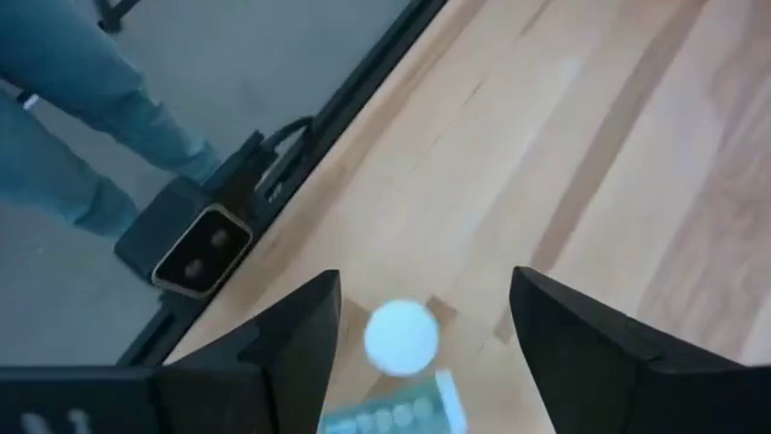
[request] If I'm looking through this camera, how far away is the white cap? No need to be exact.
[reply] 5 inches.
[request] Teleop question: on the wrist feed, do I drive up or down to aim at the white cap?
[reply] Down.
